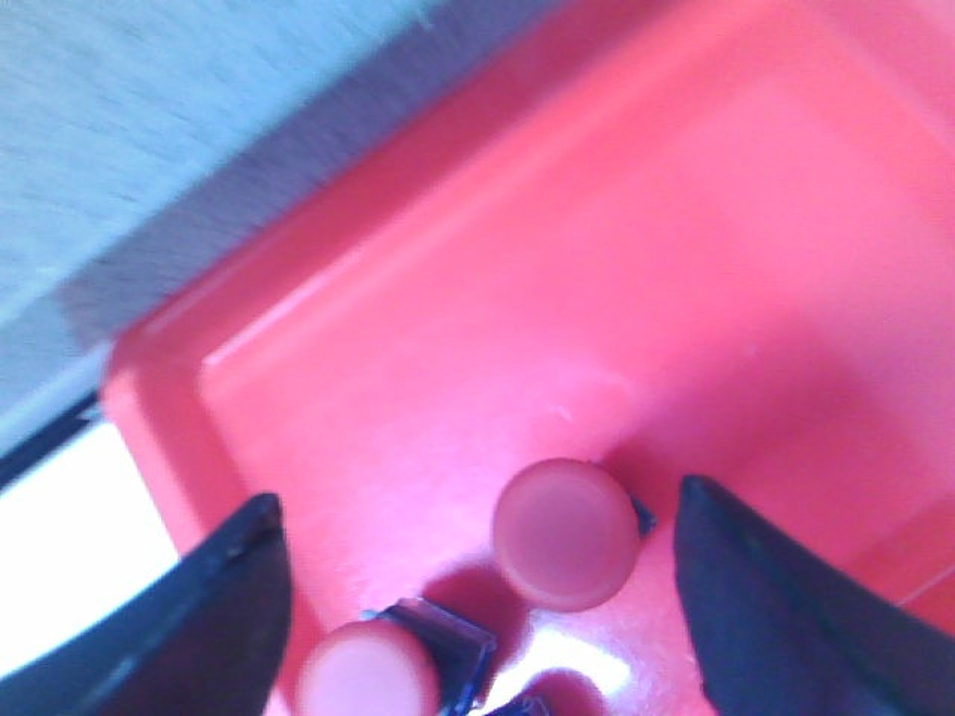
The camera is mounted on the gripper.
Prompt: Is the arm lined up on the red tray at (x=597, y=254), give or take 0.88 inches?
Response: No

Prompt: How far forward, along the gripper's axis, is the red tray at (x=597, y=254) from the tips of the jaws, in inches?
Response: 6.8 inches

